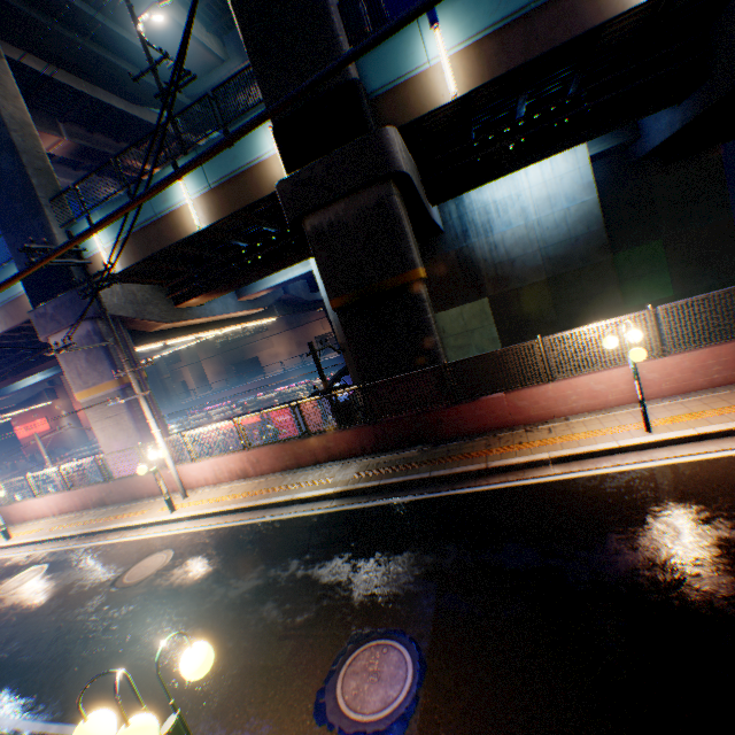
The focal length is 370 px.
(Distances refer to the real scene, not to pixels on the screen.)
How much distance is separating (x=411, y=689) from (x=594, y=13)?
14.9 meters

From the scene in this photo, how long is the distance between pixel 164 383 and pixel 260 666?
58.7 metres

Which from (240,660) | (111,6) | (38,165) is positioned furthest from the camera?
(111,6)

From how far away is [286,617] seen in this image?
6391mm

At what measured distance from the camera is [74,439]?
146 ft

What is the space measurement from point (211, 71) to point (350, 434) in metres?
29.9

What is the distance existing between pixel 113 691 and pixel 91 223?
16612 mm

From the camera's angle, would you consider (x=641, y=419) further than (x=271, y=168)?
No

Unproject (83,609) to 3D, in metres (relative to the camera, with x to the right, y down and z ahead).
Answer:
(-6.86, 5.83, 8.87)

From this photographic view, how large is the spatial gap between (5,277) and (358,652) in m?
23.1

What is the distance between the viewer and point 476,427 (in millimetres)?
10508

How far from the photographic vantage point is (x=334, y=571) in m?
7.15

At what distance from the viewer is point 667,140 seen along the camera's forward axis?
15.3 metres

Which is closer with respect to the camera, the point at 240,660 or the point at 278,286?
the point at 240,660

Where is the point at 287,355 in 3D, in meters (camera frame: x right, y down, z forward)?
(-13.42, -2.03, 61.81)

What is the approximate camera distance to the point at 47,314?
53.9ft

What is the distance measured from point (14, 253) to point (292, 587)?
19379 millimetres

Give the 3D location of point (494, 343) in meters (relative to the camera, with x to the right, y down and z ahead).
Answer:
(7.09, -1.32, 20.53)

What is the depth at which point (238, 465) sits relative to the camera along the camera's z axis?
13.4m

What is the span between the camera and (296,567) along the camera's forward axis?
7656 millimetres

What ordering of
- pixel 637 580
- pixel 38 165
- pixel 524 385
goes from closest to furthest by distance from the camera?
1. pixel 637 580
2. pixel 524 385
3. pixel 38 165

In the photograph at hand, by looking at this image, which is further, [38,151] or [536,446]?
[38,151]

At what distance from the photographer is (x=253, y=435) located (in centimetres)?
4153
